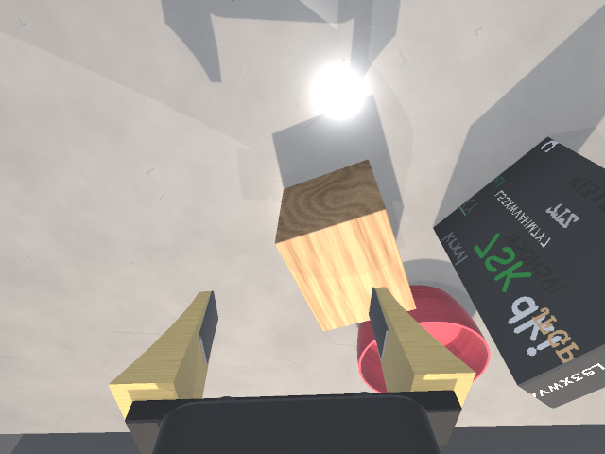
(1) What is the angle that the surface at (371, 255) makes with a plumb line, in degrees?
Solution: 90
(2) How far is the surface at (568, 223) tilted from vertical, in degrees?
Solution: 0
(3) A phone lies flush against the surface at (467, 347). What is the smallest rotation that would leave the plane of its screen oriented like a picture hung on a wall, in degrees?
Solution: 9
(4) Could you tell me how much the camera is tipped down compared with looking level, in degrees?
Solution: 56
